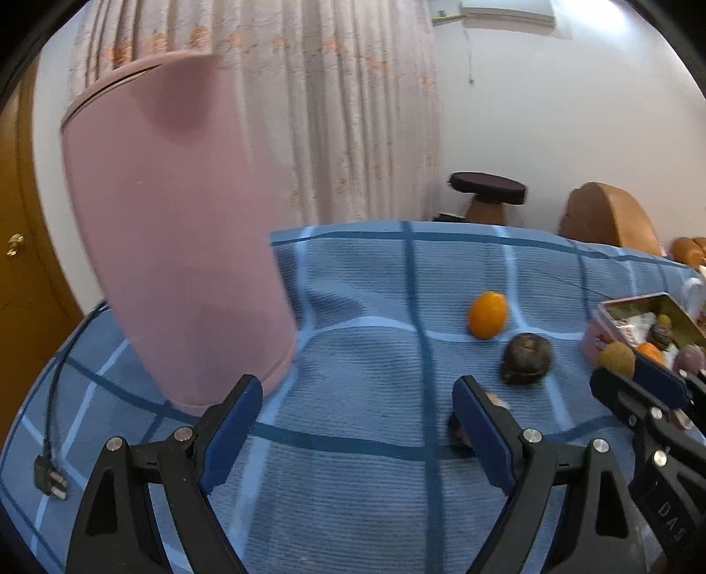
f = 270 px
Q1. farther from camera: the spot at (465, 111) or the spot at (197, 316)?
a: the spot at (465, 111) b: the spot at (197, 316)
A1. a

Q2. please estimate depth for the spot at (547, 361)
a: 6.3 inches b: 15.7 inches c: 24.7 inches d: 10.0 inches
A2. a

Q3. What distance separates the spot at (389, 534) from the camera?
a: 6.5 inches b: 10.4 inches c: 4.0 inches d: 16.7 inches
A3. c

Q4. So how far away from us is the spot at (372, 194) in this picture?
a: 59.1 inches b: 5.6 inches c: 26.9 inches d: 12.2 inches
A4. a

